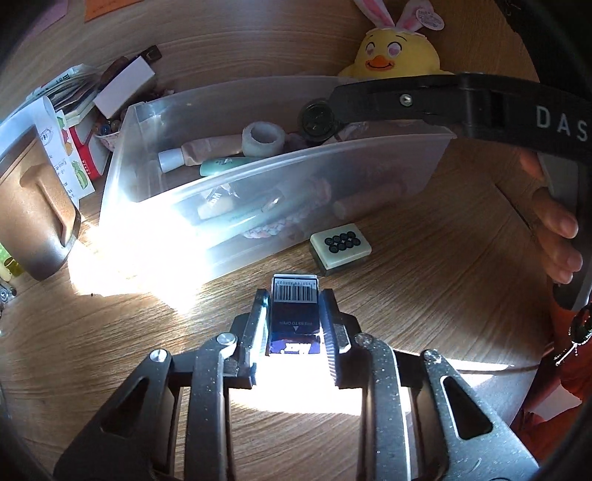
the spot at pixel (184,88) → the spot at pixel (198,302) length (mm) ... 293
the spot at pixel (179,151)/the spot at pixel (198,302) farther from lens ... spot at pixel (179,151)
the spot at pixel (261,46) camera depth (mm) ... 243
